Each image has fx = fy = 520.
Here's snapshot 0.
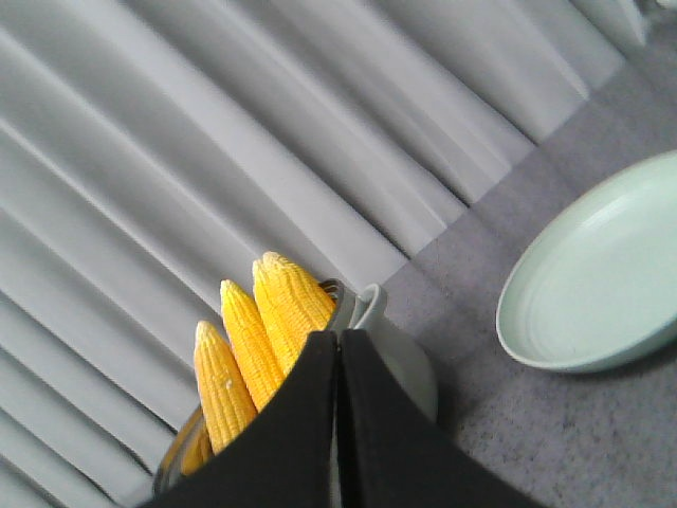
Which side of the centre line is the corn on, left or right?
left
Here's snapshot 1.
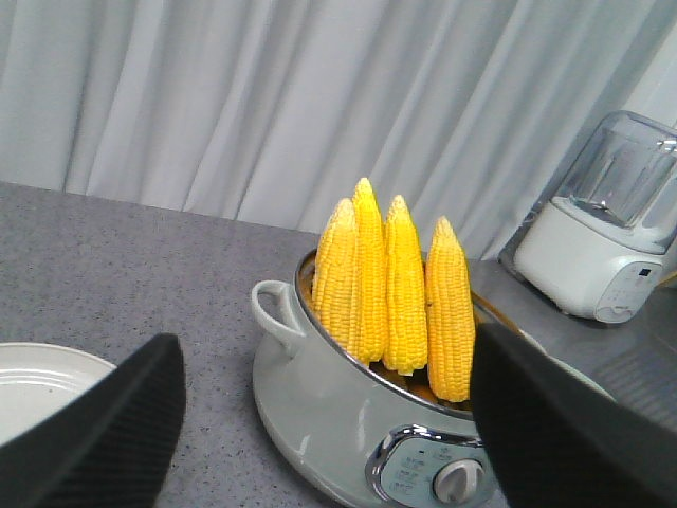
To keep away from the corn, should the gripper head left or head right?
left
